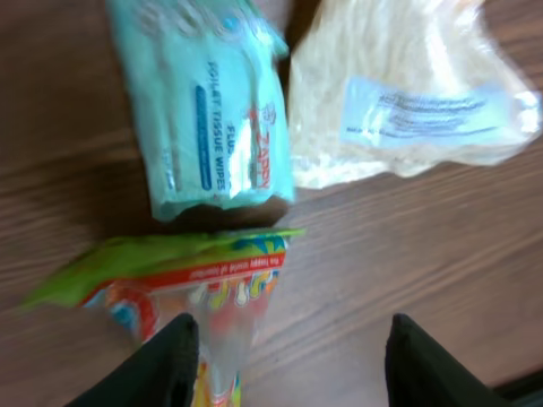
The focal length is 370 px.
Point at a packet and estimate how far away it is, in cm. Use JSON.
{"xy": [154, 277], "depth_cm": 16.9}
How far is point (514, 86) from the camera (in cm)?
16.8
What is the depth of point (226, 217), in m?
0.22
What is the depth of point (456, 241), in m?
0.28
